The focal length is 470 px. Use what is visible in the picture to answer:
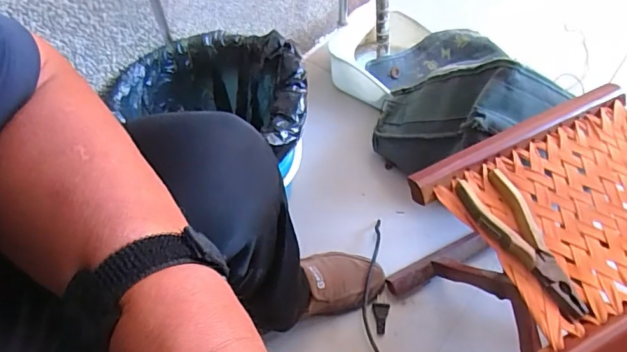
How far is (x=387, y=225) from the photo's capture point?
0.830m

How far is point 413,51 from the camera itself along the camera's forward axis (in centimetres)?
102.6

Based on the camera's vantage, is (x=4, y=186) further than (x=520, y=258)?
No

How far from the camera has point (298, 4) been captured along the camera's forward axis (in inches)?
39.51

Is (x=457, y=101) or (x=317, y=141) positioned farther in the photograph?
(x=317, y=141)

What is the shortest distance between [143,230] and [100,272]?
1.09 inches

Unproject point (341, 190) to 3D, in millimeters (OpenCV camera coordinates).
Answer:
(52, 27, 878)

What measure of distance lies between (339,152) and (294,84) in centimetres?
25.8

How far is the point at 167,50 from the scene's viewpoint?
0.769 m

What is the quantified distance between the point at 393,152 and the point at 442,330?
32.9 cm

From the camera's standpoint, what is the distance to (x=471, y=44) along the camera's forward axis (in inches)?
38.86

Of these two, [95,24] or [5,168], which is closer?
[5,168]

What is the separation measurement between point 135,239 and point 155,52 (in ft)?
1.985

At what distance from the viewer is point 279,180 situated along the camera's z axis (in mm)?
381

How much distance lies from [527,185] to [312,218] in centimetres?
40.1

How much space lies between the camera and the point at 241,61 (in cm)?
79.6

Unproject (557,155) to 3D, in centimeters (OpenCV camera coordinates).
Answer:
(28.3, -2.3, 54.5)

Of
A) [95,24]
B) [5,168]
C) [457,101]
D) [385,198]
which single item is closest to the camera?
[5,168]

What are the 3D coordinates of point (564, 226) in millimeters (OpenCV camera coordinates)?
(269, 54, 501)

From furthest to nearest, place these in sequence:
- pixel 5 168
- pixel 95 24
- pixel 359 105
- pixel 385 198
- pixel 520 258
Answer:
pixel 359 105, pixel 385 198, pixel 95 24, pixel 520 258, pixel 5 168

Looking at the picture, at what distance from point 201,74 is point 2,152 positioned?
0.584m

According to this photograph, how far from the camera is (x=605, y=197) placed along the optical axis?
0.515m

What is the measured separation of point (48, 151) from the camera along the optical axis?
0.790 ft
